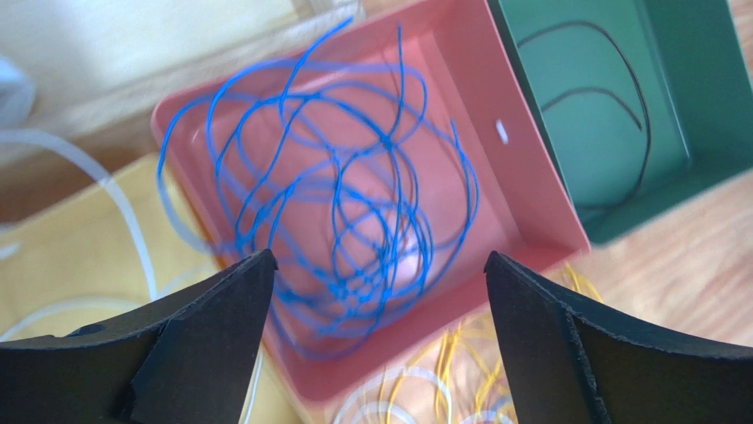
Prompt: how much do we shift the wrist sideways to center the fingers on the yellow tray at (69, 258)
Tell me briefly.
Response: Close to 18.8 cm to the left.

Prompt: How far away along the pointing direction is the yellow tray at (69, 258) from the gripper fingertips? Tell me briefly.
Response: About 4.3 cm, forward only.

